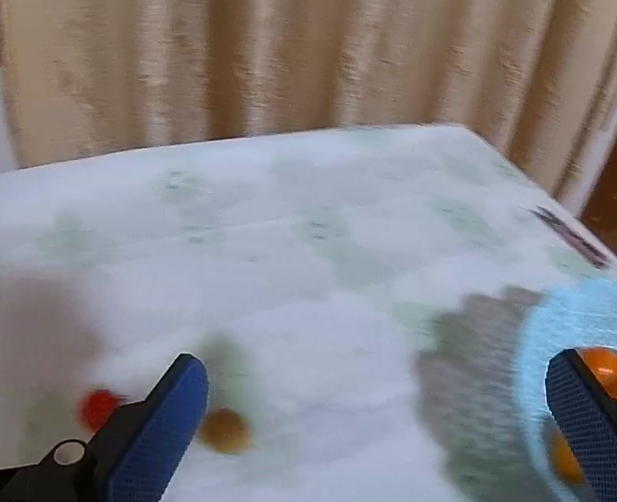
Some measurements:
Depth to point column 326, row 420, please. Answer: The camera sees point column 326, row 420 at a depth of 260 mm.
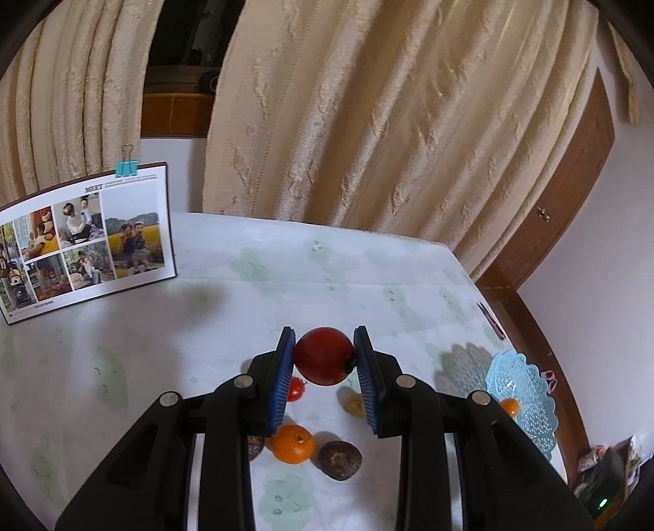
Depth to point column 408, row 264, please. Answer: The camera sees point column 408, row 264 at a depth of 473 mm.
